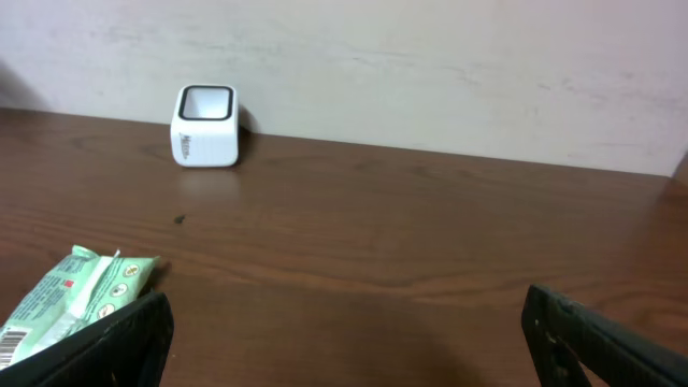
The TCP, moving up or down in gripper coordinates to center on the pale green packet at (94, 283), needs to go 4.1 inches down.
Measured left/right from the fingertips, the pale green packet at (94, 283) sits 7.6 inches to the left.
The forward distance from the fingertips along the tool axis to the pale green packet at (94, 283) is 5.6 inches.
